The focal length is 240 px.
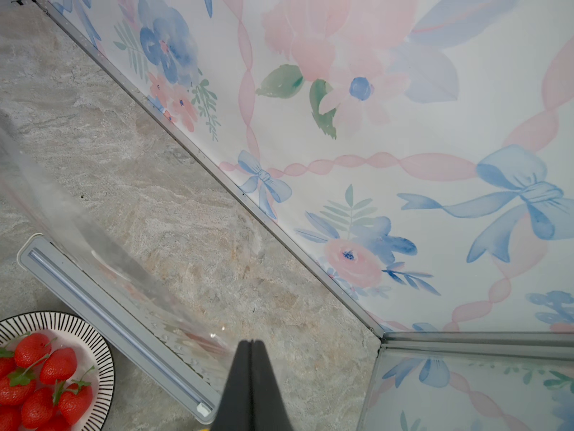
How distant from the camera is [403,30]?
297 mm

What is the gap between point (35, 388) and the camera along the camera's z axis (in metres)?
0.279

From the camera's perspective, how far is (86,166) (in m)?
0.421

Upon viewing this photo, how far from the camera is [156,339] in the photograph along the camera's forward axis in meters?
0.377

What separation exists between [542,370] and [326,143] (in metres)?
0.490

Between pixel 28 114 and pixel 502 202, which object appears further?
pixel 28 114

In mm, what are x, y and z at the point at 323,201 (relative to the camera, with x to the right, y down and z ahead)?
(71, -26, 512)

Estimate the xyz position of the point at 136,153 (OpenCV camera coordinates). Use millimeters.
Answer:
(-324, -124, 480)

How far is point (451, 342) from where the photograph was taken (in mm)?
558

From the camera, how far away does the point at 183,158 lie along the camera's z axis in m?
0.533

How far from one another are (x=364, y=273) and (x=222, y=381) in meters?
0.368

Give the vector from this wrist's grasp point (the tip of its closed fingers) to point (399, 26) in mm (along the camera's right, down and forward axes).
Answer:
(138, -253, 202)

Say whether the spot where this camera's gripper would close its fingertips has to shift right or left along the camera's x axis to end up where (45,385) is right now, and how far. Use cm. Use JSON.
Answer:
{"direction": "left", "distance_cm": 31.4}

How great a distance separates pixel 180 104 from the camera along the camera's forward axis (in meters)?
0.521

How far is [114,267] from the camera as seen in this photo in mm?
391

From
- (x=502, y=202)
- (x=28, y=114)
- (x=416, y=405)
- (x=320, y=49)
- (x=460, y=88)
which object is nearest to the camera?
(x=460, y=88)

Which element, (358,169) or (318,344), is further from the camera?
(318,344)

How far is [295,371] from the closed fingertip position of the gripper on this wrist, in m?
0.478

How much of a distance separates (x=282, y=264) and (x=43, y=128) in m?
0.549

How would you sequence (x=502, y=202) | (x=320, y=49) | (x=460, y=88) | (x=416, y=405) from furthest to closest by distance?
(x=416, y=405)
(x=502, y=202)
(x=320, y=49)
(x=460, y=88)

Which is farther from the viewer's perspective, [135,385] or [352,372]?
[352,372]

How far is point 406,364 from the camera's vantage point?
616 mm

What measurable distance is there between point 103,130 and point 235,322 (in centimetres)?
46.1

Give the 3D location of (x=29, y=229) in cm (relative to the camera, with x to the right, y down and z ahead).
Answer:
(-42.3, 2.2, 34.5)

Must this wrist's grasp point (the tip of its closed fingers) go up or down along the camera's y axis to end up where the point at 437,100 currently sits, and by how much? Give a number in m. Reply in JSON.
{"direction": "up", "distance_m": 0.184}

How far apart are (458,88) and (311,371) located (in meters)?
0.515

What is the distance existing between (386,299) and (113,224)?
0.610m
